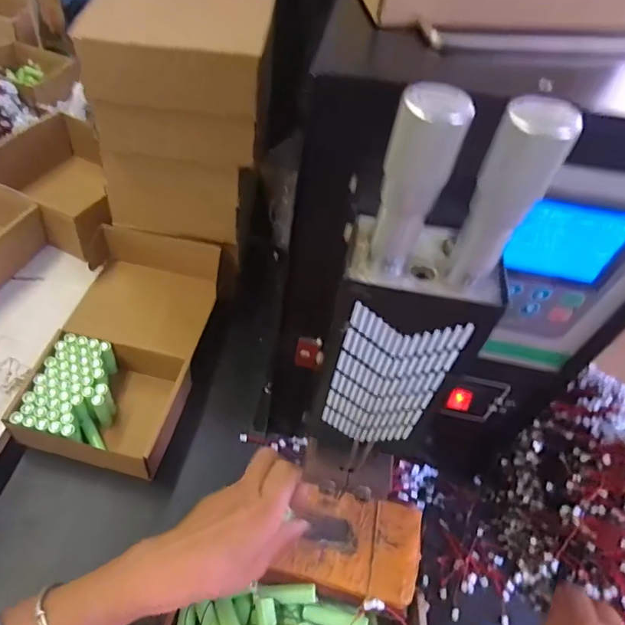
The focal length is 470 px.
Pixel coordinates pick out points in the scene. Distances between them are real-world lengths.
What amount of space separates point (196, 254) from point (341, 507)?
34.0cm

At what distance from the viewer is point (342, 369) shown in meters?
0.240

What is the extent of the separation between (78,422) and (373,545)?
12.60 inches

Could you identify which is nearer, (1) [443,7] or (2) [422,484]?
(1) [443,7]

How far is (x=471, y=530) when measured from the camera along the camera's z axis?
0.473 metres

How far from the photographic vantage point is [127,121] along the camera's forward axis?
1.642 feet

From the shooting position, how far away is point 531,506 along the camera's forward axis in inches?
18.81

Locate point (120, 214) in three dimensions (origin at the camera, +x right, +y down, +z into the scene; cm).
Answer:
(-24.2, -11.6, 58.8)

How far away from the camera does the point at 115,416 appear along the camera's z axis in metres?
0.504

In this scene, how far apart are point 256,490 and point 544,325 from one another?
233 mm

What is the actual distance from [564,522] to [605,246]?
280 mm

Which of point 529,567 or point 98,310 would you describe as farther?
point 98,310

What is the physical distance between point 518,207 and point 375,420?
0.132 metres

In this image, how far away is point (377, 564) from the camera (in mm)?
347

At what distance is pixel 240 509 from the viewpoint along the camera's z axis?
0.988 ft

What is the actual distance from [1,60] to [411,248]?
3.721ft

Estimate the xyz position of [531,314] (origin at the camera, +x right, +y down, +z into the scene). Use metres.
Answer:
(0.148, 0.007, 0.352)

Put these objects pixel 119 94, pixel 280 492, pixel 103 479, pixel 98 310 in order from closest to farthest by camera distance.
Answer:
pixel 280 492, pixel 103 479, pixel 119 94, pixel 98 310

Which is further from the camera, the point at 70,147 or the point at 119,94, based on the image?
the point at 70,147

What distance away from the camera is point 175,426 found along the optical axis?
51.3cm

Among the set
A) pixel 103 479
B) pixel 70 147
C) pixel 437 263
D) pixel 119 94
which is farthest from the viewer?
pixel 70 147

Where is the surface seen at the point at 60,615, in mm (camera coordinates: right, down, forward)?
(-173, 210, 273)

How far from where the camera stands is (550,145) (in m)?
0.171
